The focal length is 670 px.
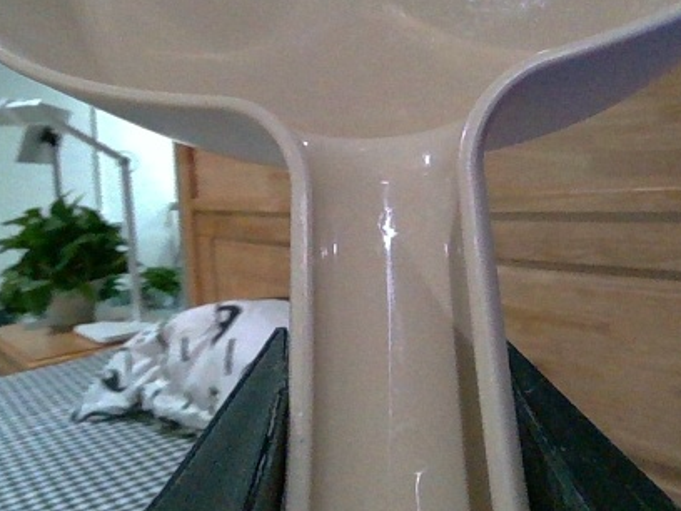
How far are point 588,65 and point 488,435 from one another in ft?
0.185

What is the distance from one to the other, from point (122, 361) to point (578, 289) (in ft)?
2.433

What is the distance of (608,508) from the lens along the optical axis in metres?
0.068

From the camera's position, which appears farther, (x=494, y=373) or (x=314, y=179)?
(x=314, y=179)

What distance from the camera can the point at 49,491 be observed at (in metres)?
0.836

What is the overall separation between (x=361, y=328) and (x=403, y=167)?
0.090 ft

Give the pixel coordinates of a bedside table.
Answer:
(47,344)

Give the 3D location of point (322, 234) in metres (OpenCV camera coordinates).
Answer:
(-0.003, -0.003, 0.100)

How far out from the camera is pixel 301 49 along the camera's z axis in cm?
17.9

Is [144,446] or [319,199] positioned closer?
[319,199]

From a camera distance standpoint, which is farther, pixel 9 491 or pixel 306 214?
pixel 9 491

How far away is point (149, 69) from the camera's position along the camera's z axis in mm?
183

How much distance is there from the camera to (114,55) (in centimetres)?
18.5

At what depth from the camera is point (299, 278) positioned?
9.3 centimetres

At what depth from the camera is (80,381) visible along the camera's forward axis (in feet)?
4.213

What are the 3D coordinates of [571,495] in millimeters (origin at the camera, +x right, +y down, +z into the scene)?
(24, 25, 70)

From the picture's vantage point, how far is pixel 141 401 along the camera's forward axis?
107.1cm

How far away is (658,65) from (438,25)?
0.244 feet
